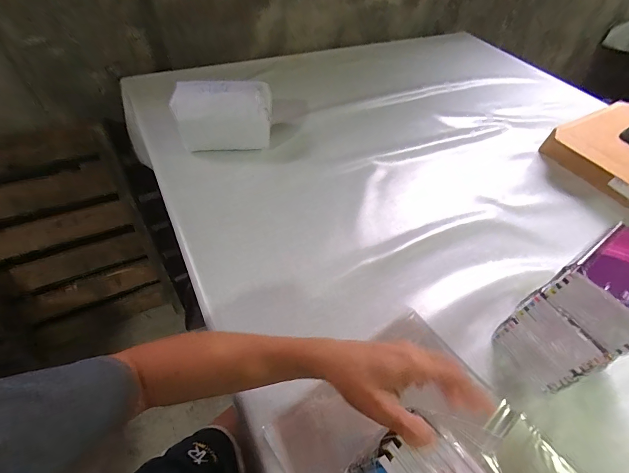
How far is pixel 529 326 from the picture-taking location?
1.348 feet

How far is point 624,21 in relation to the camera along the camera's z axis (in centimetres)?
164.9

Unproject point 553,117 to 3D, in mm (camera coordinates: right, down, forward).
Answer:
(650, -322, 881)

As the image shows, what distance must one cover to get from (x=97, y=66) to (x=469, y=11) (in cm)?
129.2

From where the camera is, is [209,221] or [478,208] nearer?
[209,221]

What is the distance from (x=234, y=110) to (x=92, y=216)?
2.285ft

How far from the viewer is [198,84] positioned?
61.5 centimetres

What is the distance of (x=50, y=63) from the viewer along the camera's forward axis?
759 millimetres

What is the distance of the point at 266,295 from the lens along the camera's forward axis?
476 millimetres

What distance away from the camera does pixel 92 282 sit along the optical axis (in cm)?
112.3

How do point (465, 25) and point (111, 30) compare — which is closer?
point (111, 30)

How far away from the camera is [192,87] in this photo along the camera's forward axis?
23.79 inches

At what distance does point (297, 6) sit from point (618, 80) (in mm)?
1933

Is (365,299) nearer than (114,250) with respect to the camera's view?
Yes

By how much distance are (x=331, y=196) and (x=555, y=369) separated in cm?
41.5

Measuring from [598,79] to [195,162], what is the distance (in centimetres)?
234.3

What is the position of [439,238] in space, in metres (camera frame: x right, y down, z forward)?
(0.224, 0.003, 0.579)

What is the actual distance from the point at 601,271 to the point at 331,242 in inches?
13.48

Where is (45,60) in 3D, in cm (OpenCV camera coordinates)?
(-62.4, -40.6, 75.0)

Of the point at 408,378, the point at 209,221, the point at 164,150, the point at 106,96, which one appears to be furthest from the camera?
the point at 106,96

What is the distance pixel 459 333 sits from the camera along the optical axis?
46.6 cm

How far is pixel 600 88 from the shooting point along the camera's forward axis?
1866 mm

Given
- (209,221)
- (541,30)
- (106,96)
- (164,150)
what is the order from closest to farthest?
1. (209,221)
2. (164,150)
3. (106,96)
4. (541,30)
